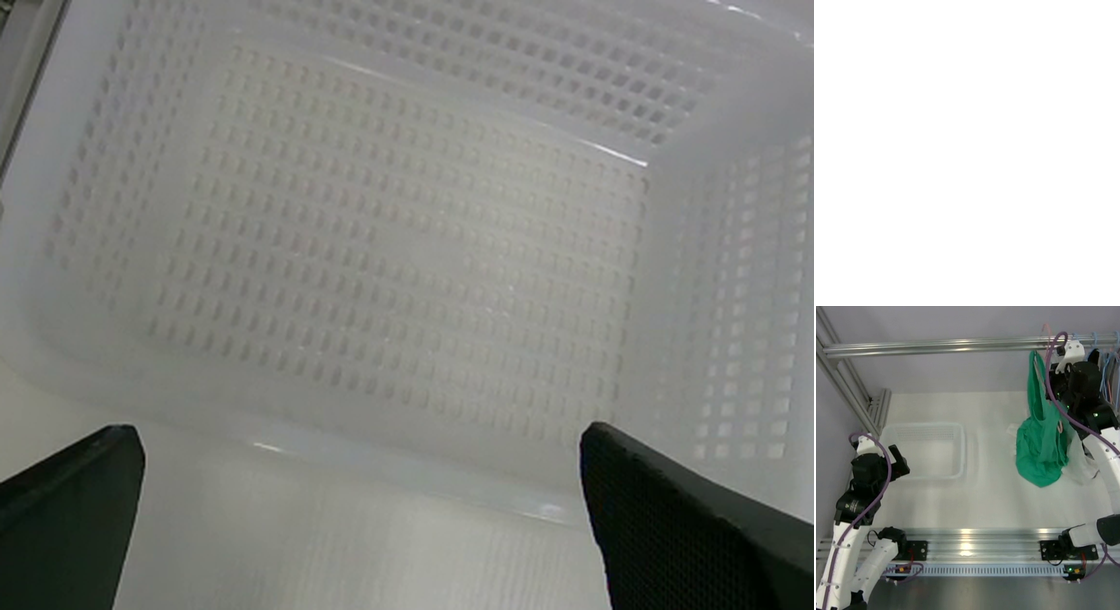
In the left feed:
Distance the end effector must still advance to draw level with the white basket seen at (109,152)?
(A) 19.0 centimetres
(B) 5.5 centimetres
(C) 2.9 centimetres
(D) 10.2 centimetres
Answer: (A) 19.0 centimetres
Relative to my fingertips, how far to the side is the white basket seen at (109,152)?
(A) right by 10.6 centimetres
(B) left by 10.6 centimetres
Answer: (B) left by 10.6 centimetres
